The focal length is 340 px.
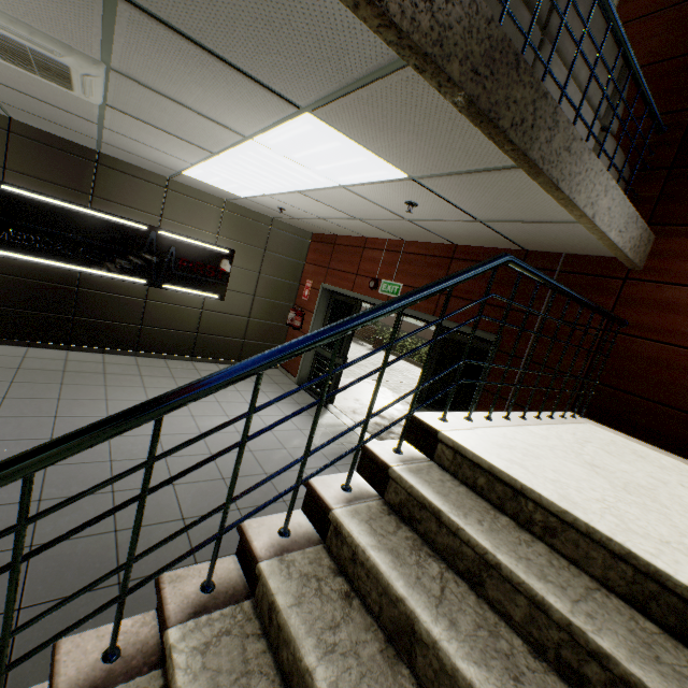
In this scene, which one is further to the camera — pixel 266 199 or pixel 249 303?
pixel 249 303

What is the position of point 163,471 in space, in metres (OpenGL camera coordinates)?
(-1.87, -1.32, -3.57)

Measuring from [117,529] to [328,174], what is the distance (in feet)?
11.6

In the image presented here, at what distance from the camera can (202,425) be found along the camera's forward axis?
4.71 metres

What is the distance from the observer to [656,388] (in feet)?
9.68

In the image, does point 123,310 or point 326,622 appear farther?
point 123,310

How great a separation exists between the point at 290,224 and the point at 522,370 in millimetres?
6228

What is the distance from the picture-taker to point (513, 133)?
1.63 metres

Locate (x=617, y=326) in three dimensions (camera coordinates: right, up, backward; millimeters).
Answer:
(2512, 163, -3158)

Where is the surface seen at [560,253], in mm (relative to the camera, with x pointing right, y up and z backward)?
(2316, 971, -3678)

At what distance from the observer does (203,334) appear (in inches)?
280

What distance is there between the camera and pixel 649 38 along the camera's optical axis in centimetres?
329

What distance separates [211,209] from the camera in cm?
652

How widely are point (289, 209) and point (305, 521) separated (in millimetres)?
5090

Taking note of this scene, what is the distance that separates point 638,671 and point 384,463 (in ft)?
3.24

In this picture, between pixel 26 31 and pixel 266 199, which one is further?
pixel 266 199

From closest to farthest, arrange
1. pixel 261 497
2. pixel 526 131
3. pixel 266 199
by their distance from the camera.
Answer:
pixel 526 131
pixel 261 497
pixel 266 199

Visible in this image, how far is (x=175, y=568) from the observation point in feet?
8.39

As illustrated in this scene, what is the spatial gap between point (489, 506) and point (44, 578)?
9.18ft

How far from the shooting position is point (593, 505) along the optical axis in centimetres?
141

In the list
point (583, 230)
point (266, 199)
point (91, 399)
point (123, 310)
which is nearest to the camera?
point (583, 230)

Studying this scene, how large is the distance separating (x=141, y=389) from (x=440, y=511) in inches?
204

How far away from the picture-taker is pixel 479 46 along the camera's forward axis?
4.49 feet
